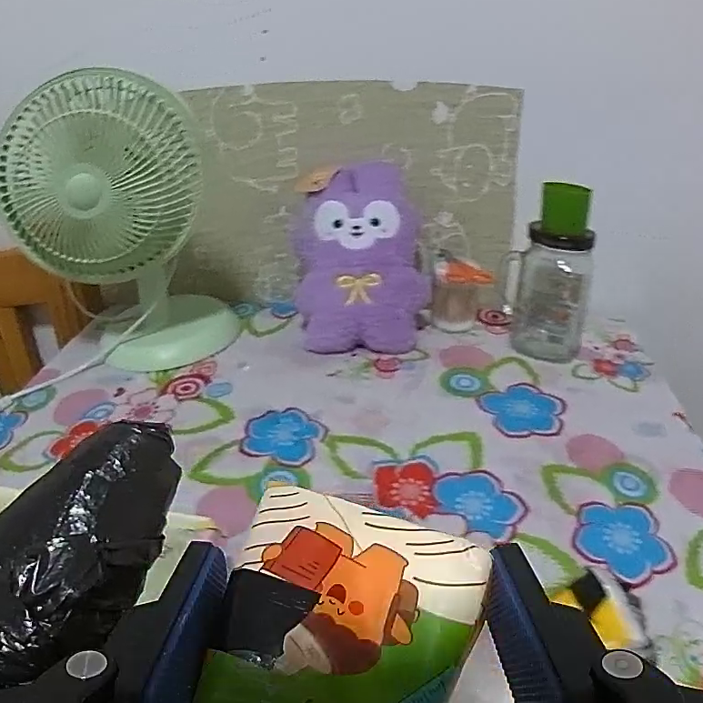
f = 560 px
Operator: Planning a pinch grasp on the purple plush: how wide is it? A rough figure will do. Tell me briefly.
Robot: 12 cm, roughly.
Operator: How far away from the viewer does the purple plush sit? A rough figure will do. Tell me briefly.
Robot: Its depth is about 57 cm.
